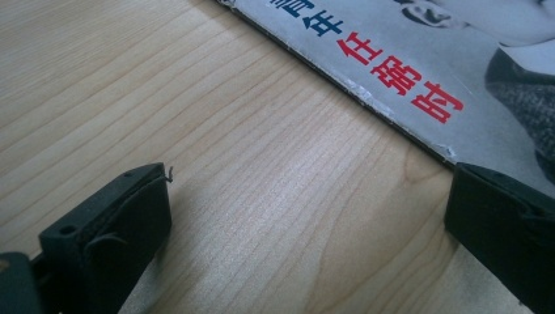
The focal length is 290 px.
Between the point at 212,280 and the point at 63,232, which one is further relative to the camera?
the point at 212,280

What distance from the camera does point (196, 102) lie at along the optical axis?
0.119 metres

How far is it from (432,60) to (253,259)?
0.365 ft

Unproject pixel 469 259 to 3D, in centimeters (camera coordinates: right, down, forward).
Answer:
(6.2, 3.3, 9.2)

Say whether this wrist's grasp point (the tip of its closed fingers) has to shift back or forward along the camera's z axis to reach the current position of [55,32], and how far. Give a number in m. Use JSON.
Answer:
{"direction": "forward", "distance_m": 0.025}

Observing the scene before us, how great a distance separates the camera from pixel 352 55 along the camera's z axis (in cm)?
12.4

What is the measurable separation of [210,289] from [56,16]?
0.156 meters

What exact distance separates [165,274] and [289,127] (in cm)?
6.8

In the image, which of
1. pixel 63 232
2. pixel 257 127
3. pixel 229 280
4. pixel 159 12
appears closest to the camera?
pixel 63 232

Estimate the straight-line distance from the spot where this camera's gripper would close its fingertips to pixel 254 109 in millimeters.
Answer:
34

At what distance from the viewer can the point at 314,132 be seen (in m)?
0.113

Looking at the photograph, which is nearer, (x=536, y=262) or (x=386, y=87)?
(x=536, y=262)

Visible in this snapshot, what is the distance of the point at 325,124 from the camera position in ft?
0.375

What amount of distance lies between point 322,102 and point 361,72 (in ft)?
0.070

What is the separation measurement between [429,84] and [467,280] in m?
0.075

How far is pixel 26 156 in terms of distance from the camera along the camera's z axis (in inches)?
4.28

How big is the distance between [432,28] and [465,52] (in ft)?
0.062

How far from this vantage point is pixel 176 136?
0.112 m

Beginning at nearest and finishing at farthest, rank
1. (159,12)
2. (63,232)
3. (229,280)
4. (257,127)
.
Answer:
(63,232)
(229,280)
(257,127)
(159,12)

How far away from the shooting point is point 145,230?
72mm

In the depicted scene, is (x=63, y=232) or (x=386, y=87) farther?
(x=386, y=87)

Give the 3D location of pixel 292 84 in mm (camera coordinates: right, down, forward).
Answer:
(6, -32, 124)

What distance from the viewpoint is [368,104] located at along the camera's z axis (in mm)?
114

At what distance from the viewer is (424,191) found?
0.333 ft

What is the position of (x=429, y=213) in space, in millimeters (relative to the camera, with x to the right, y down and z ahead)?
(53, 20, 98)

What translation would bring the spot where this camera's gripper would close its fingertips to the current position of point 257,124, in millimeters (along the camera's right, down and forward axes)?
(-18, -20, 1)

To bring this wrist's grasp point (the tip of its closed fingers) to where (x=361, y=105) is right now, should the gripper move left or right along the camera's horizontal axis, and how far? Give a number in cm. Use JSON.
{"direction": "right", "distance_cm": 2.5}
